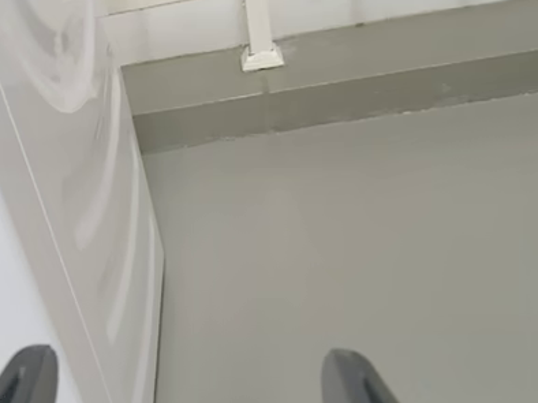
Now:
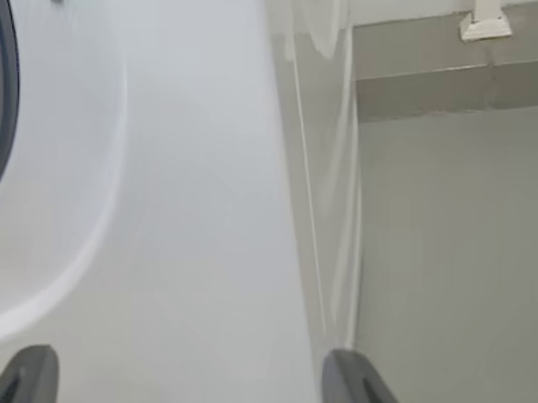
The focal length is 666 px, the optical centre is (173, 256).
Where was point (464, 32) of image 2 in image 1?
[244, 63]
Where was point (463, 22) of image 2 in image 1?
[243, 55]
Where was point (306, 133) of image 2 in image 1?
[31, 177]
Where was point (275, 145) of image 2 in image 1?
out of view
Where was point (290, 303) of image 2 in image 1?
[33, 332]
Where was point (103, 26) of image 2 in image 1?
out of view
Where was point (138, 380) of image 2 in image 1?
out of view
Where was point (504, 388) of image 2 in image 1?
[279, 382]
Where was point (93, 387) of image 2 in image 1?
out of view
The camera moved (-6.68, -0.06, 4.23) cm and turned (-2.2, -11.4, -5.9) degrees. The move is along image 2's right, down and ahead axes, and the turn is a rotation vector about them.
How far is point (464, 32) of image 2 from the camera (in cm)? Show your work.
Same point in image 1: (244, 63)
Lens distortion: small
Without the rotation = (244, 63) rotated by (2.2, 11.4, 5.9) degrees = (407, 41)
Shift in x = 407 - 464 = -57 px
Pixels from centre = 407 - 173 = 234 px
Depth = (focal length * move right - pixels from centre * move ahead) / shift = (666 * (-6.68) - 234 * 4.23) / (-57) = (-4448.88 - 989.82) / (-57) = -5438.7 / (-57) = 95.4 cm
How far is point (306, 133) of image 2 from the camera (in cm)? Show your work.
Same point in image 1: (31, 177)
Lens distortion: small
Without the rotation = (31, 177) rotated by (2.2, 11.4, 5.9) degrees = (175, 146)
Shift in x = 175 - 306 = -131 px
Pixels from centre = 175 - 173 = 2 px
Depth = (focal length * move right - pixels from centre * move ahead) / shift = (666 * (-6.68) - 2 * 4.23) / (-131) = (-4448.88 - 8.46) / (-131) = -4457.34 / (-131) = 34.0 cm
